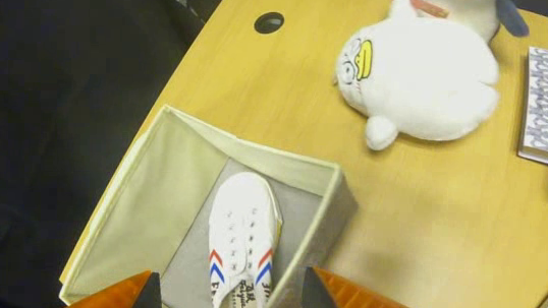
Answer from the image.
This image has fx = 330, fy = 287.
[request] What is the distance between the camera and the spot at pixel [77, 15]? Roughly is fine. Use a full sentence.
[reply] The spot at pixel [77, 15] appears at a camera distance of 0.69 metres.
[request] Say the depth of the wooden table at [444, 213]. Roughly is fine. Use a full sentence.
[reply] The wooden table at [444, 213] appears at a camera distance of 0.34 metres.
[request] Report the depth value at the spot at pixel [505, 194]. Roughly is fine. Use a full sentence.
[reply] The range from the camera to the spot at pixel [505, 194] is 0.32 metres.
